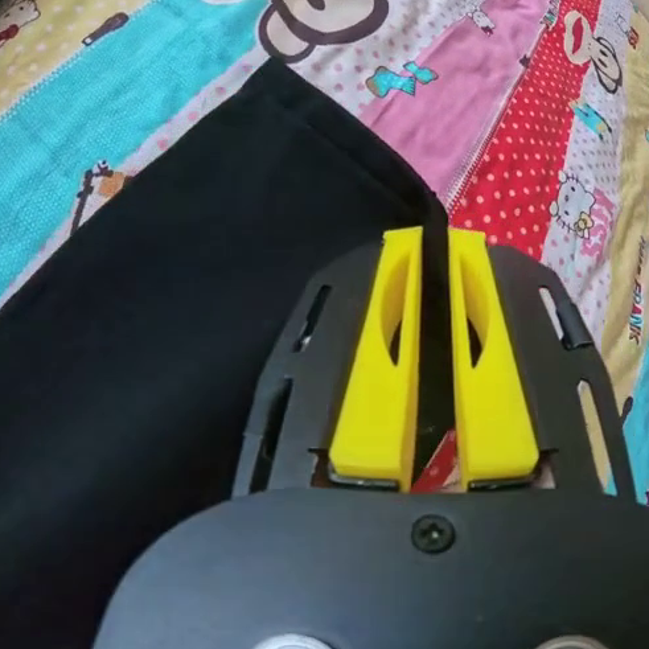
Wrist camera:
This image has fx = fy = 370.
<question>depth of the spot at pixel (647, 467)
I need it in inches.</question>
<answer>15.1 inches from the camera.</answer>
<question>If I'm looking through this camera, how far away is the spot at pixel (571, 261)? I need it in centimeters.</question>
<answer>36.3 centimeters or so.</answer>
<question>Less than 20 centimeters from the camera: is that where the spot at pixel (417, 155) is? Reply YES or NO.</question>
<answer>NO</answer>
